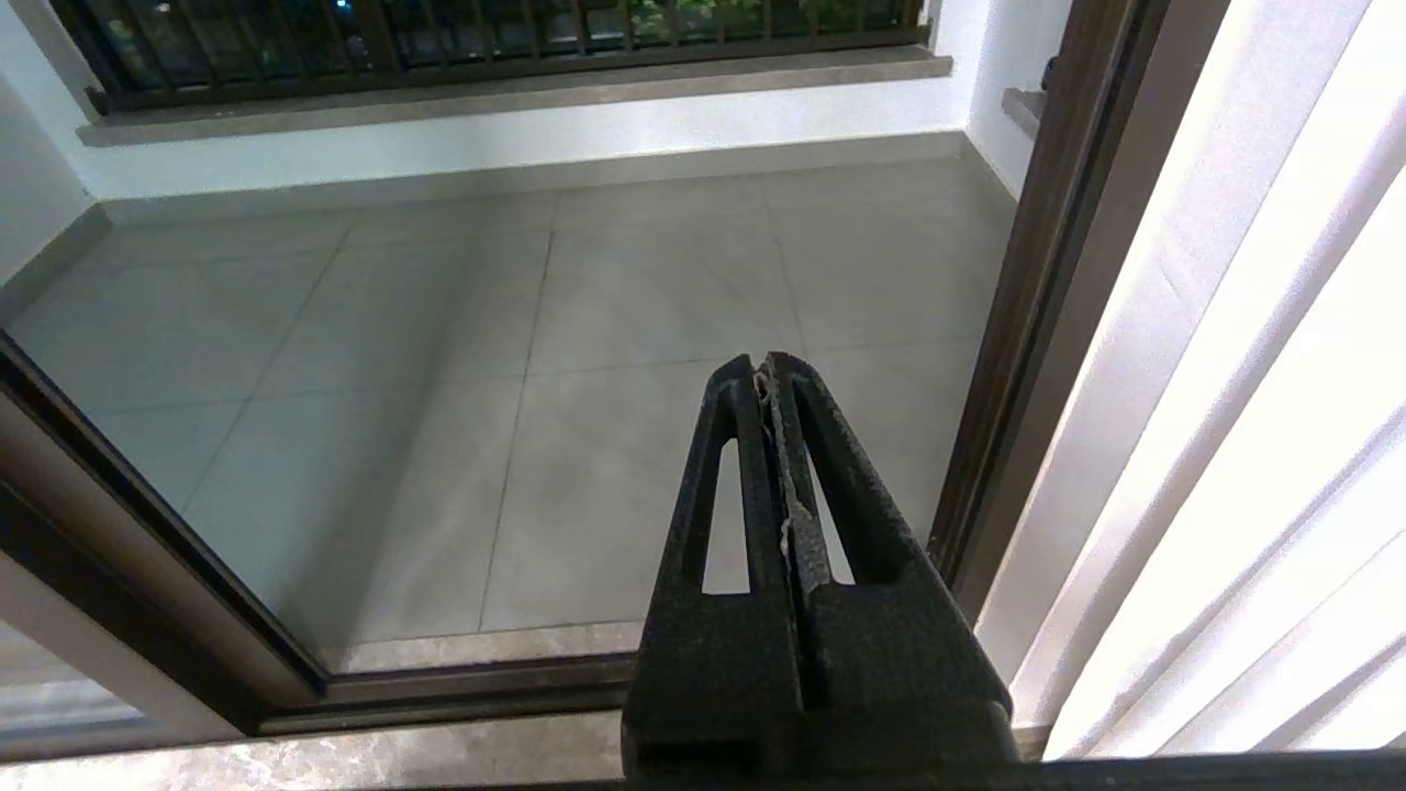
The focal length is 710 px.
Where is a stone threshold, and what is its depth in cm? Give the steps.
Pixel: (885, 64)
Opposite edges: (78, 132), (950, 58)
Span in the image = √((950 - 78)² + (132 - 58)²) = 875 px
True span ≈ 252.9 cm
Depth = focal length × true span / span in the image = 710 × 252.9 / 875 = 205.2 cm
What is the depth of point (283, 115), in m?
2.001
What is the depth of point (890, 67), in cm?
205.0
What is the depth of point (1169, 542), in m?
0.514
